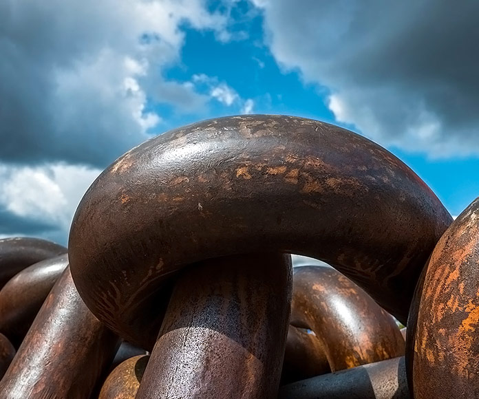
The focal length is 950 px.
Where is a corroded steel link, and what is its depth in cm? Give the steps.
Pixel: (248, 212)
Opposite edges: (71, 231), (435, 195)
Size in the image = √((435 − 71)² + (231 − 195)²) = 366 px
Real size ≈ 43.0 cm
Depth = focal length × real size / size in the image = 950 × 43.0 / 366 = 111.6 cm
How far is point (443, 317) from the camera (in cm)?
103.2
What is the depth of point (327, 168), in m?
1.098
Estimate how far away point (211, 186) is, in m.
1.084
